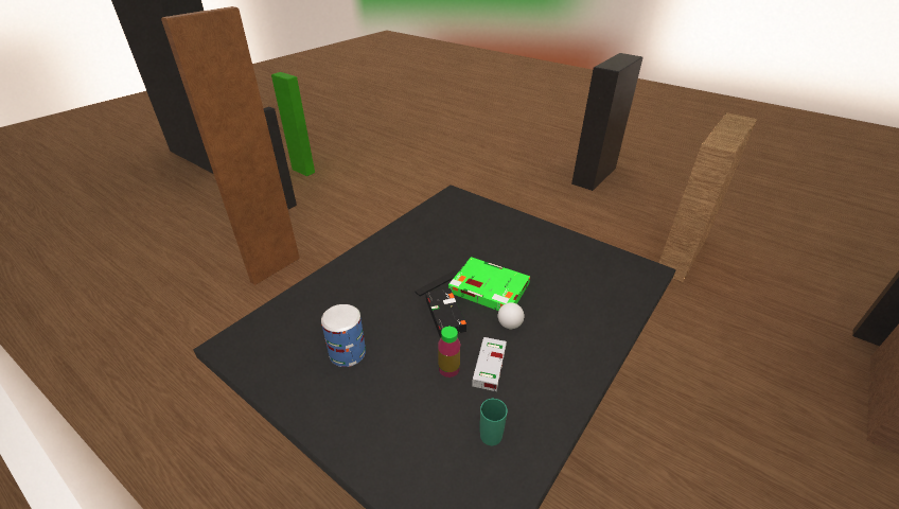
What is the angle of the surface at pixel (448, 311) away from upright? 90 degrees
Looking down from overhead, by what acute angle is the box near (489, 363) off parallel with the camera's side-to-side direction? 76 degrees
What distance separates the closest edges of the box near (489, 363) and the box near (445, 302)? 0.050 metres
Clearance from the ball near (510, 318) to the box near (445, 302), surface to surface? 0.071 metres
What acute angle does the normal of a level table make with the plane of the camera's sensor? 37 degrees
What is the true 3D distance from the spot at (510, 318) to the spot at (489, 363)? 0.116 metres
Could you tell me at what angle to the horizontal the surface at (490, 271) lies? 0 degrees
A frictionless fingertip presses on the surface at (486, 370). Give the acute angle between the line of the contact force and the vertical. 0 degrees
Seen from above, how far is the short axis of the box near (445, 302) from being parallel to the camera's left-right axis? 17 degrees
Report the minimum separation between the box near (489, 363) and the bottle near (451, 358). 0.032 metres
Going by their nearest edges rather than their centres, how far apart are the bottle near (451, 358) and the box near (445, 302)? 0.064 metres
